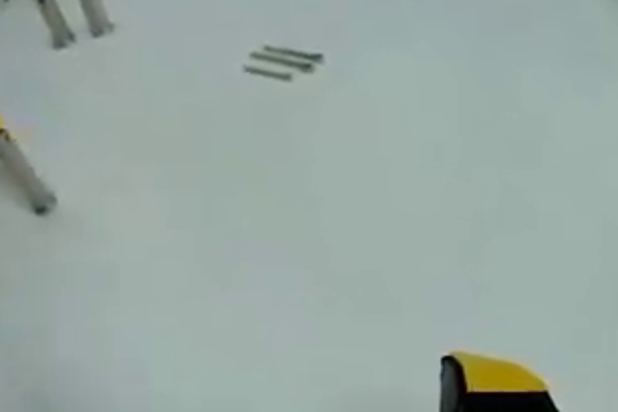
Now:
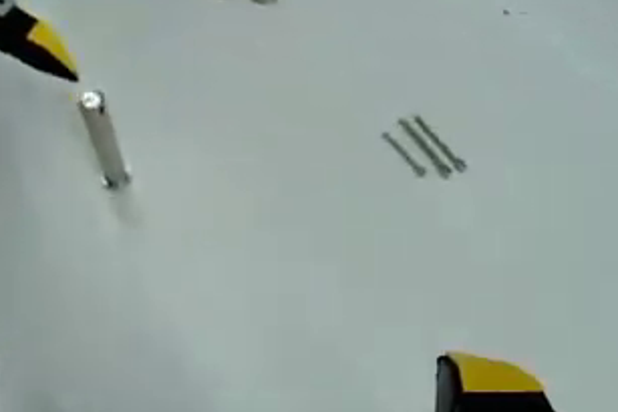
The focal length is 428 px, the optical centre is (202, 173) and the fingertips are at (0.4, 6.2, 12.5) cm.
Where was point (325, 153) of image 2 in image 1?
[203, 103]
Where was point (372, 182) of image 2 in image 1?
[248, 104]
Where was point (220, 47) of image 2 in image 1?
[84, 77]
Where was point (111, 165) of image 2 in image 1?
[35, 192]
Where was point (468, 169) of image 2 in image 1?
[325, 59]
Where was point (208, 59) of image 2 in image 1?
[78, 90]
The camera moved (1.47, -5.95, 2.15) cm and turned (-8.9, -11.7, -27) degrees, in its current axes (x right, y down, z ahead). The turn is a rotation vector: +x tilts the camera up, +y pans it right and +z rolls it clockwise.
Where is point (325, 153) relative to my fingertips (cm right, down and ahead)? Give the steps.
Same point in image 1: (203, 103)
Lens distortion: small
Corrected for the turn = (203, 103) rotated by (8.9, 11.7, 27) degrees = (341, 61)
Disparity in y = 61 − 153 = -92 px
Pixels from centre = 61 − 173 = -112 px
Depth = (focal length × move down − pixels from centre × move ahead) / disparity = (428 × (-5.95) − (-112) × 2.15) / (-92) = (-2546.6 − (-240.8)) / (-92) = -2305.8 / (-92) = 25.1 cm
Right of the camera ≈ 7.4 cm
Down from the camera ≈ -1.2 cm
Offset = (right, down, depth) − fingertips = (7.4, -1.2, 25.1) − (0.4, 6.2, 12.5) = (7.0, -7.4, 12.6) cm
Would closing now pinch that exact spot? no
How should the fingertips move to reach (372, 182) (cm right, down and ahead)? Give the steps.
Same point in image 1: (248, 104)
Lens distortion: small
Corrected for the turn = (248, 104) rotated by (8.9, 11.7, 27) degrees = (385, 83)
Disparity in y = 83 − 182 = -99 px
Pixels from centre = 83 − 173 = -90 px
Depth = (focal length × move down − pixels from centre × move ahead) / disparity = (428 × (-5.95) − (-90) × 2.15) / (-99) = (-2546.6 − (-193.5)) / (-99) = -2353.1 / (-99) = 23.8 cm
Right of the camera ≈ 10.0 cm
Down from the camera ≈ 0.5 cm
Offset = (right, down, depth) − fingertips = (10.0, 0.5, 23.8) − (0.4, 6.2, 12.5) = (9.6, -5.7, 11.3) cm
Would closing now pinch that exact spot? no
